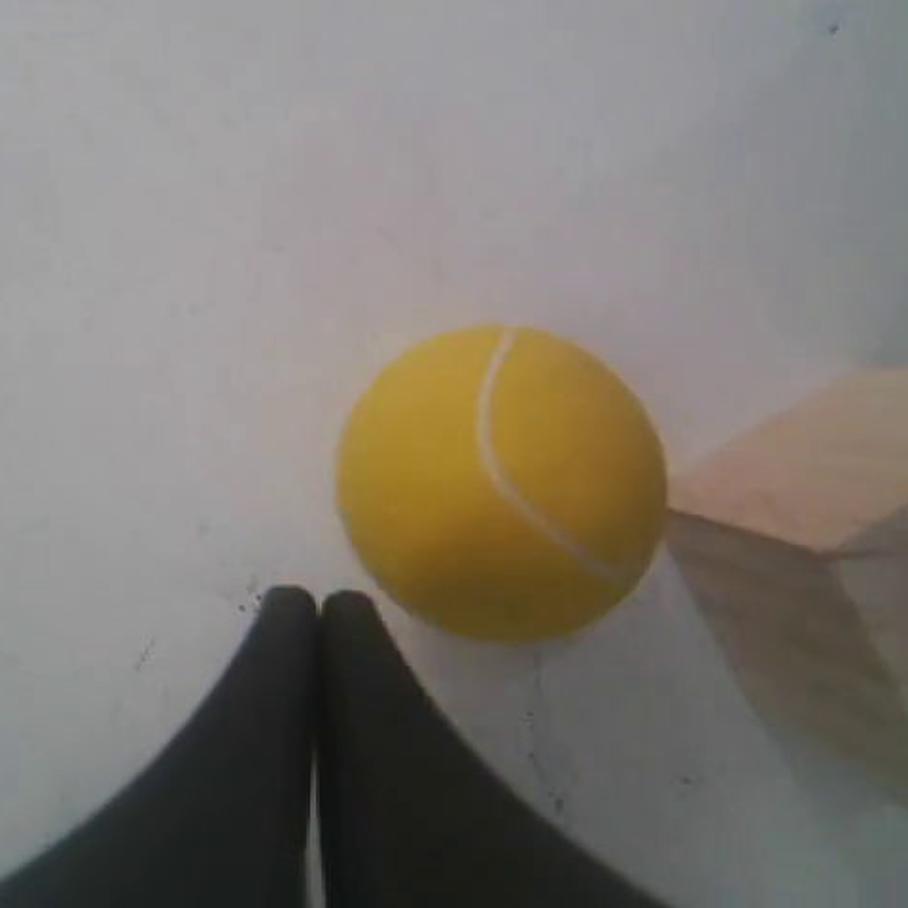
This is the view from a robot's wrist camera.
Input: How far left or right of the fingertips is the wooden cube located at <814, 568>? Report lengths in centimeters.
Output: right by 8.0
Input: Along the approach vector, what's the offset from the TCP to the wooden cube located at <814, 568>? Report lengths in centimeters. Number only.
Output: 3.0
